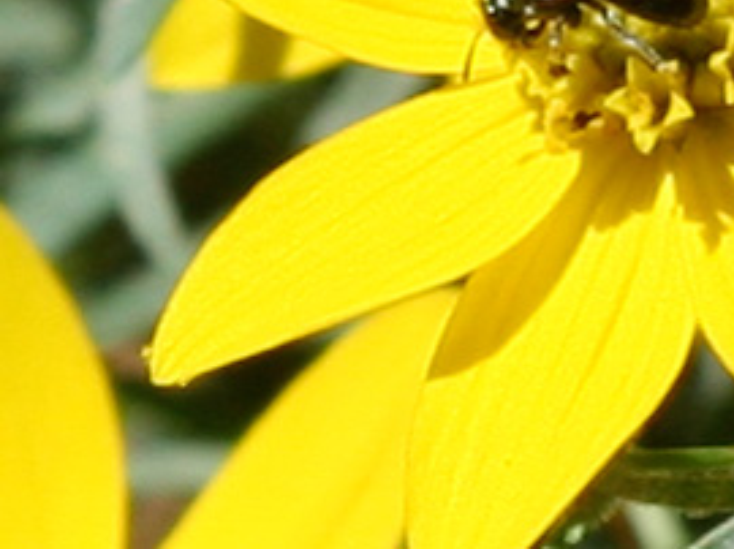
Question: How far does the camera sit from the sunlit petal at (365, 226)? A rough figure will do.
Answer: Roughly 15 centimetres

